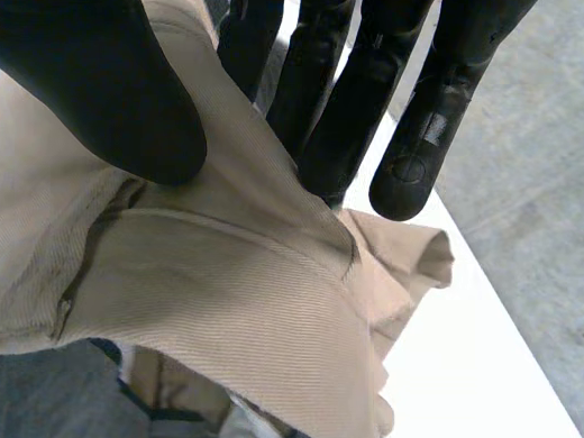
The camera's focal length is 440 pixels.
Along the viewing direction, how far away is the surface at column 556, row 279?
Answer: Around 68.8 centimeters.
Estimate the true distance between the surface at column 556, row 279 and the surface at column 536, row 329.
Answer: Around 8.4 centimeters.
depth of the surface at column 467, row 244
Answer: Around 78.0 centimeters.
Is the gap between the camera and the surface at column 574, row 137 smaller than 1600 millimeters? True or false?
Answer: True.
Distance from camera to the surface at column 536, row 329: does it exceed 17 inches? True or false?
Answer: True.
